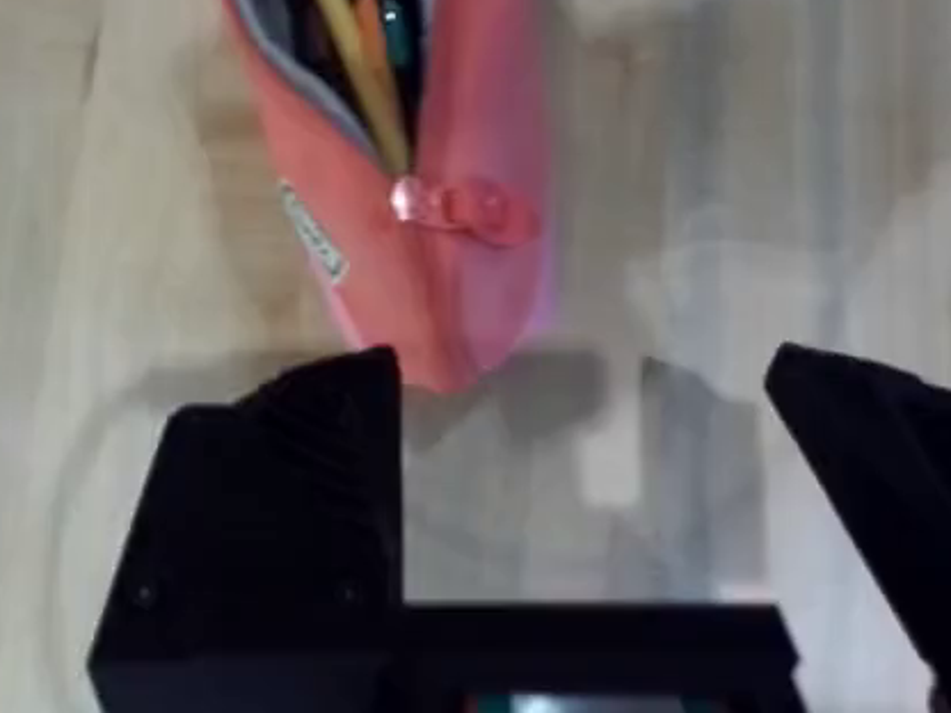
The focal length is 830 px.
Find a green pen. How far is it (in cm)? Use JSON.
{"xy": [398, 28], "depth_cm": 29.4}
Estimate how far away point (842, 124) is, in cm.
33.0
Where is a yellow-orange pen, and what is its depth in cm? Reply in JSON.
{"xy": [353, 33], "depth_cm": 28.1}
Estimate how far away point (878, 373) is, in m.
0.18
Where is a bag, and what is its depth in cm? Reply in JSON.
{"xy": [451, 145], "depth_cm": 23.0}
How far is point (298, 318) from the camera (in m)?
0.31
